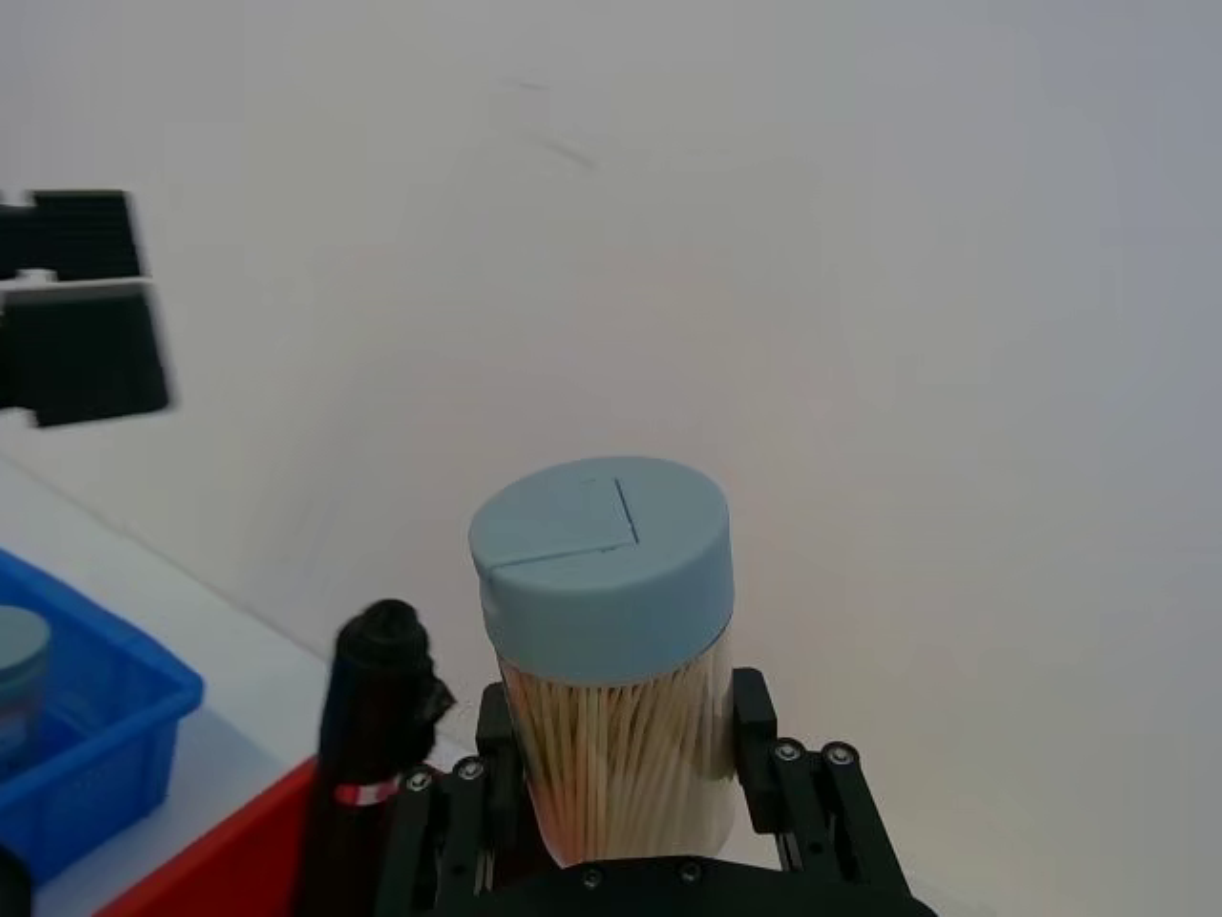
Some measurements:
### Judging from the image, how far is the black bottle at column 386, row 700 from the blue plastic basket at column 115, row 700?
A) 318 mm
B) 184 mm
B) 184 mm

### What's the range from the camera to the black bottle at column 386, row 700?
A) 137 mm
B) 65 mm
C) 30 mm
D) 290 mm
D) 290 mm

